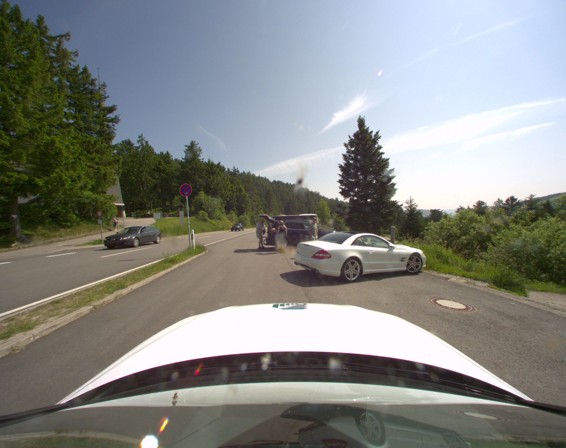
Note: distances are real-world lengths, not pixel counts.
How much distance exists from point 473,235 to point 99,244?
3090 centimetres

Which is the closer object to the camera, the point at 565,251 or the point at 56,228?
the point at 565,251

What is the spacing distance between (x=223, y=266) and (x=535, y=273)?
1455 centimetres

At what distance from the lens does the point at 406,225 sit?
2864 cm

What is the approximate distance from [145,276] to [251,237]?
15.1 metres

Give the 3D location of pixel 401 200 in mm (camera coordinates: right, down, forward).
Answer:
(10059, -1894, 18678)

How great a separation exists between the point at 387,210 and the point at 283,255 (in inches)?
519

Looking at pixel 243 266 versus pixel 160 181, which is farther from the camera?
pixel 160 181

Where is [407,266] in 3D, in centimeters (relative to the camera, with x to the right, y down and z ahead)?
(380, 136, 670)

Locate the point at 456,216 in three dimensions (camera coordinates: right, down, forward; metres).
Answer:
(17.25, -0.68, 21.58)

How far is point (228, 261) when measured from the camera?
8264 mm

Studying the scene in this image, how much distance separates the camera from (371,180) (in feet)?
59.2

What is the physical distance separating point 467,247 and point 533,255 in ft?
33.1

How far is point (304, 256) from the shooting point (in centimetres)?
598

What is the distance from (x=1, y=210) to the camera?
15.5 metres

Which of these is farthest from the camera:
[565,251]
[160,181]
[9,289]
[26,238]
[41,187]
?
[160,181]

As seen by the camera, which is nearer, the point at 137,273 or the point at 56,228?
the point at 137,273

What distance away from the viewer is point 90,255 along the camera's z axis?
10976 mm

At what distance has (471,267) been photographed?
748 centimetres

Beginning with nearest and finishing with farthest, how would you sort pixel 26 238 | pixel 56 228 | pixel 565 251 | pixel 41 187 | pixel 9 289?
pixel 9 289, pixel 565 251, pixel 41 187, pixel 26 238, pixel 56 228

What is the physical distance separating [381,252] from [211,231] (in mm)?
41406

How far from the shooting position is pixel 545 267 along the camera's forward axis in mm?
9937

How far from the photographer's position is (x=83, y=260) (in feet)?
29.9
